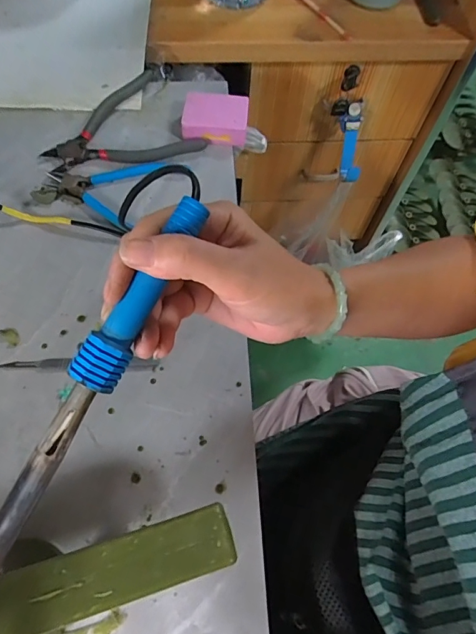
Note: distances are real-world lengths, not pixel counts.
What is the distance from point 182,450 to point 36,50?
21.80 inches

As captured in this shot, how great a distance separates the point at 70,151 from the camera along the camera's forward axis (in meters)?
0.486

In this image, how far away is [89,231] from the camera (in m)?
0.443

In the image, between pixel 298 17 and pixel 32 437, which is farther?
pixel 298 17

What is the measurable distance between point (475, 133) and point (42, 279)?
59.22 inches

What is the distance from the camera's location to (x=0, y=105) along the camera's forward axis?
526 mm

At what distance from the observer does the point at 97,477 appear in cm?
34.4

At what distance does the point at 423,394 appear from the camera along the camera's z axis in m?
0.308

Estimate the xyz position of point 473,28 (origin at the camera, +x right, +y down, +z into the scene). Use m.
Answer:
(0.324, -0.398, 0.592)

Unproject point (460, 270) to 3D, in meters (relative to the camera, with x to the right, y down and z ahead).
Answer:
(0.176, -0.037, 0.340)

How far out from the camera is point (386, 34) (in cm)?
59.0

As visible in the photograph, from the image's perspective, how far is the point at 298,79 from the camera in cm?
65.6

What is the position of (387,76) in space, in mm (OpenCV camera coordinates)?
(224, -361, 645)

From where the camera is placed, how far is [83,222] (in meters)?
0.444

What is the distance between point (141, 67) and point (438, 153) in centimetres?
118.4

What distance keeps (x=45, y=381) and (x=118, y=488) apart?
0.371 feet

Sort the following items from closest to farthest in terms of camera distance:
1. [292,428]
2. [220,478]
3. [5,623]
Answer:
[5,623]
[220,478]
[292,428]

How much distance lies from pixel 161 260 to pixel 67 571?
0.179 m

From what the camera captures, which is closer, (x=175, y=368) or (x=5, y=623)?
(x=5, y=623)

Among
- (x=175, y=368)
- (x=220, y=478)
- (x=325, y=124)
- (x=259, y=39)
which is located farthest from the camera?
(x=325, y=124)

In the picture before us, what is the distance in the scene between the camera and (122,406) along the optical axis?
0.367m

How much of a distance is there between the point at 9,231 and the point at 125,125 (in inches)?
7.52

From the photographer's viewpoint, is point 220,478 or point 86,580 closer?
point 86,580
